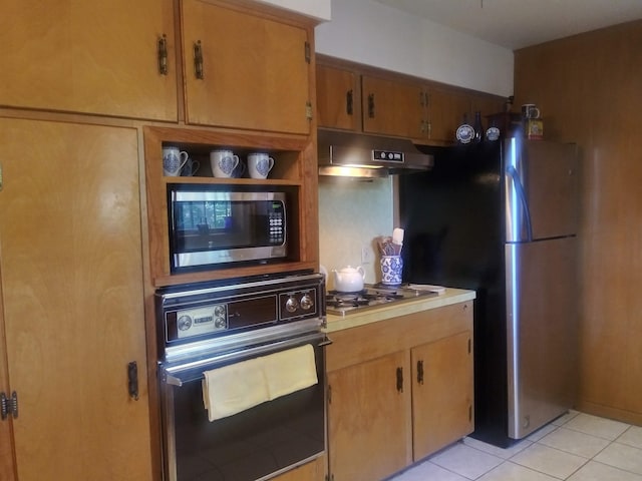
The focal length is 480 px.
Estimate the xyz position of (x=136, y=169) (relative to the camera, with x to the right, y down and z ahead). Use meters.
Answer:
(-0.56, -0.21, 1.46)

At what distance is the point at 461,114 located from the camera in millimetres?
3043

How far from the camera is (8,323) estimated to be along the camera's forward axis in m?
1.26

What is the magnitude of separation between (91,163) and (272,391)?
3.09 ft

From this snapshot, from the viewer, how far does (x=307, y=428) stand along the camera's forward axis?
6.09 feet

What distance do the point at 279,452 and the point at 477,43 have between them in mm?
2740

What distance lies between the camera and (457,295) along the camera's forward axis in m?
2.60

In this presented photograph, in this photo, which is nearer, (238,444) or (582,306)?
(238,444)

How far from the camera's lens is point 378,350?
7.30 ft

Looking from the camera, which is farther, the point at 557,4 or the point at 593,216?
the point at 593,216

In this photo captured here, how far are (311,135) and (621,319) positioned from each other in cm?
240

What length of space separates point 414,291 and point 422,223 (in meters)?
0.52

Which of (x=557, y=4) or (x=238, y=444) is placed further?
(x=557, y=4)

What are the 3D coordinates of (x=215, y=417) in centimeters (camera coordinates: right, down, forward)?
(-34, 56, 152)

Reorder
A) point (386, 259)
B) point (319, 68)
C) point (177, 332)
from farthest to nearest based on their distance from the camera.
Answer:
point (386, 259) → point (319, 68) → point (177, 332)

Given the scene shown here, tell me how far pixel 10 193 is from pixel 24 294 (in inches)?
10.5

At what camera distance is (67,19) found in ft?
4.30

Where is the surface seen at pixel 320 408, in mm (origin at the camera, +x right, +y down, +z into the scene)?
(-2, 669, 1909)

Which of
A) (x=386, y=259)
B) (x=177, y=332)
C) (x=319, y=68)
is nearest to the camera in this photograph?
(x=177, y=332)

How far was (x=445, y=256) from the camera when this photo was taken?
2889 millimetres

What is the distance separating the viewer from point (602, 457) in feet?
8.55

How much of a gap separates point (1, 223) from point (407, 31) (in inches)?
90.0

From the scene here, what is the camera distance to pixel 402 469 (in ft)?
7.83
